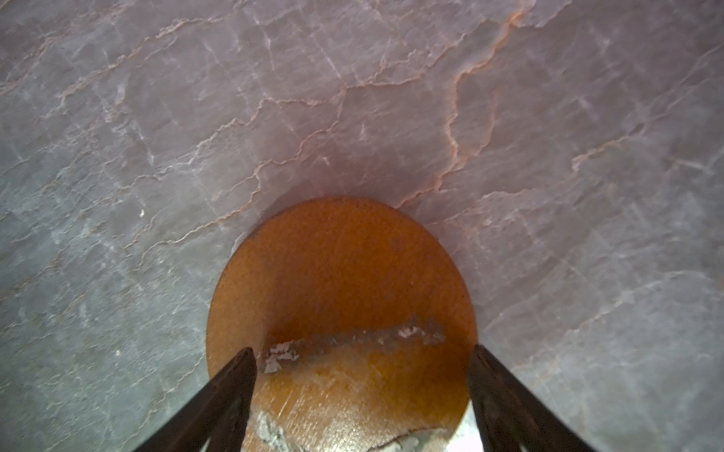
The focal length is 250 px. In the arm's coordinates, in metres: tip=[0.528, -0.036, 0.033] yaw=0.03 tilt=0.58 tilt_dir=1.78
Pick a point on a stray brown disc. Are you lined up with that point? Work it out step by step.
Stray brown disc: pixel (340, 274)
Where the gripper would land: (356, 356)
Error right in the image: about -0.006 m
Error up in the image: about 0.030 m
Image right, in the arm's axes = (cos(yaw), sin(yaw)) = (cos(0.03), sin(0.03)) = (1.000, 0.030)
Image up, in the arm's axes = (-sin(yaw), cos(yaw)) = (-0.030, 1.000)
Move = error right * image right + error up * image up = -0.006 * (1.000, 0.030) + 0.030 * (-0.030, 1.000) = (-0.007, 0.030) m
Target = tip + move = (0.528, -0.036) + (-0.007, 0.030) = (0.521, -0.006) m
Distance to move = sqrt((-0.007)^2 + 0.030^2) = 0.031 m
Lined up (within 0.02 m)? 0.031 >= 0.02, so no
